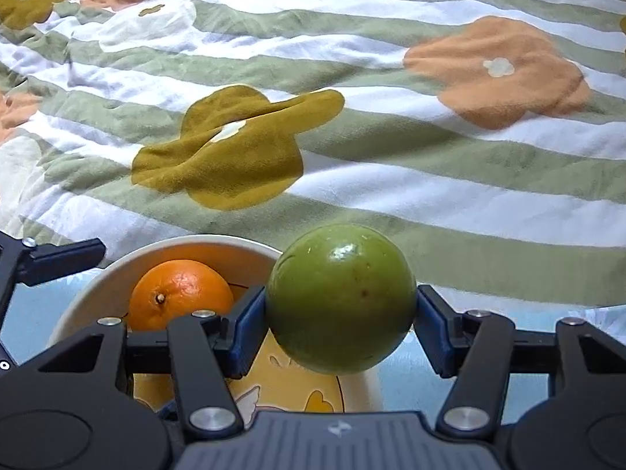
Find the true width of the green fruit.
~4.3 centimeters.
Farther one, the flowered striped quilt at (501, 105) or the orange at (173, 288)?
The flowered striped quilt.
